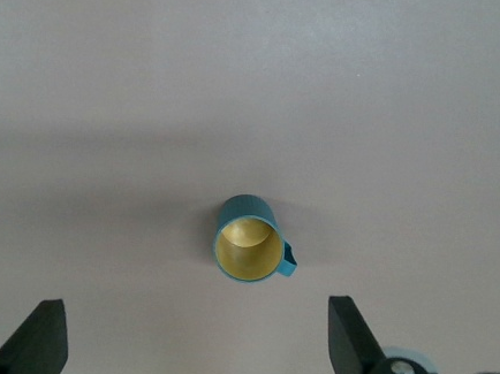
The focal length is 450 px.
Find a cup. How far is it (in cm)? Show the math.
Pixel: (251, 250)
Edges: (234, 196), (262, 279)
Span in the image = sqrt((262 - 234)**2 + (279 - 196)**2) = 88 px
True span ~ 11.0 cm
Depth = focal length * true span / span in the image = 450 * 11.0 / 88 = 56.2 cm
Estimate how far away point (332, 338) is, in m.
0.146
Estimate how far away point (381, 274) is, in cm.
60.8
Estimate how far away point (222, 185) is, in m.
0.593
